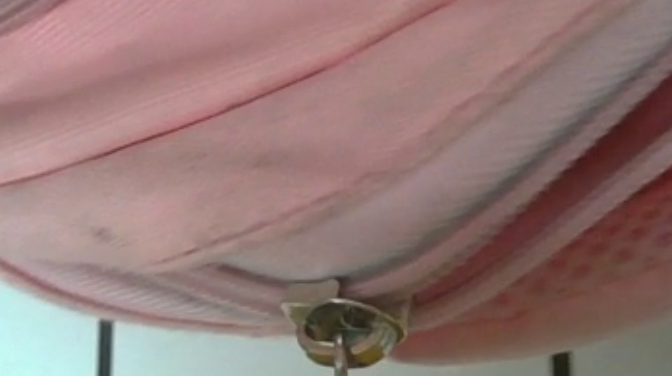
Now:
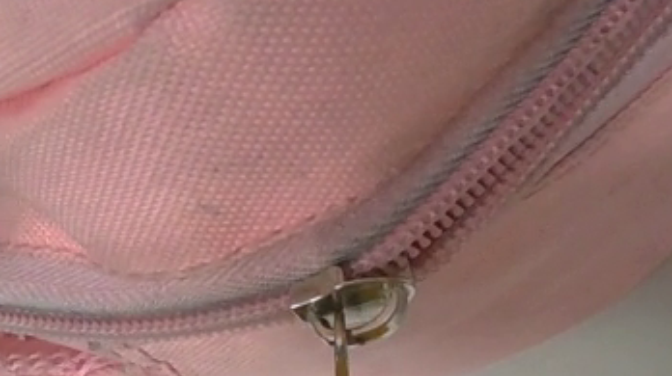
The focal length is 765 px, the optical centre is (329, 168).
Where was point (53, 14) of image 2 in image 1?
out of view
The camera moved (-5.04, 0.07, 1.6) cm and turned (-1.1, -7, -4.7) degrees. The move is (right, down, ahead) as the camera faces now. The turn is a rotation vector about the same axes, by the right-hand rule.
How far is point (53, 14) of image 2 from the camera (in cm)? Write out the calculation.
Match in image 1: out of view, so can't triangulate
Estimated depth ≈ 11.2 cm
